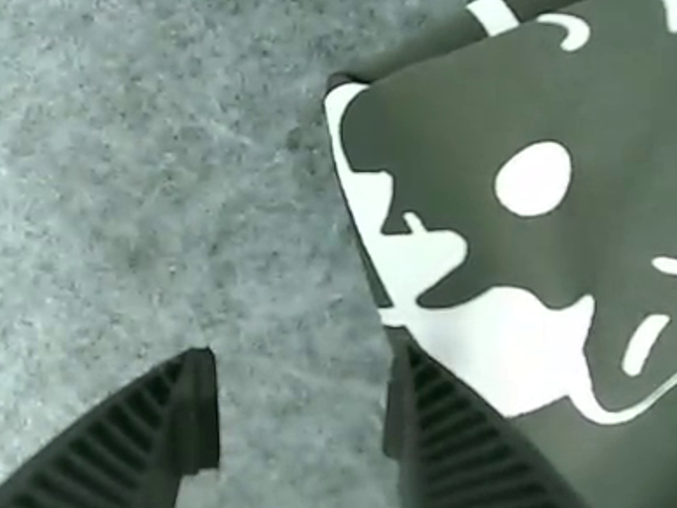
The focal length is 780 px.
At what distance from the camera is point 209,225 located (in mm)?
151

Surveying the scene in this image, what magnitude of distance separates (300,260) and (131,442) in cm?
5.8

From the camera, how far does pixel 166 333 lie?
0.153 m

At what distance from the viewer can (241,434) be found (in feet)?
0.508

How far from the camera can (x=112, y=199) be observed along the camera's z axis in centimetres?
15.0

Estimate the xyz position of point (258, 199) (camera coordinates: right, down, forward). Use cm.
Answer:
(-1.5, -1.1, 15.1)

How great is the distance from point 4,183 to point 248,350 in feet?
0.192

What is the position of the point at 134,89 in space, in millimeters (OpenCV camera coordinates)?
(-39, -32, 149)

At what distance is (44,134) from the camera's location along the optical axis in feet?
0.488

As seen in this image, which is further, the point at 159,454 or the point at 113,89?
the point at 113,89

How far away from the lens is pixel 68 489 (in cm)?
9.4

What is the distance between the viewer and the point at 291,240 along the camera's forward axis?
0.152m

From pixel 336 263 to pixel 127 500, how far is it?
0.230 ft

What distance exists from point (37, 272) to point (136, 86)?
4.2cm

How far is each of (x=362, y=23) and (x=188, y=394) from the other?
0.255ft

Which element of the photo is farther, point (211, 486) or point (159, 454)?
point (211, 486)

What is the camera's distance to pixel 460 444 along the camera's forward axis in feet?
0.340

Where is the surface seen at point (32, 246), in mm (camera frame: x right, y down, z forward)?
(-61, -2, 151)

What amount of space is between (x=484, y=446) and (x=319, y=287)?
0.058 metres

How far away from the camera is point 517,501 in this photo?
93 millimetres
